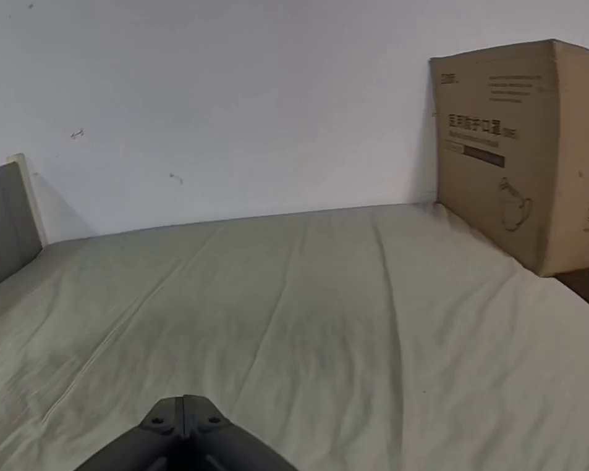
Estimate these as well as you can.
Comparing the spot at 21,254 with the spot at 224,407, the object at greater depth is the spot at 21,254.
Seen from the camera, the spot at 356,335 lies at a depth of 56 centimeters.
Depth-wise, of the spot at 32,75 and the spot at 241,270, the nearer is the spot at 241,270.
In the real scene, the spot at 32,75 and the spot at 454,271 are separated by 145 centimeters, point to point.
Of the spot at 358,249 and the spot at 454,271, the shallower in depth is the spot at 454,271.
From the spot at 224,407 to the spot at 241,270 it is 42 centimeters.
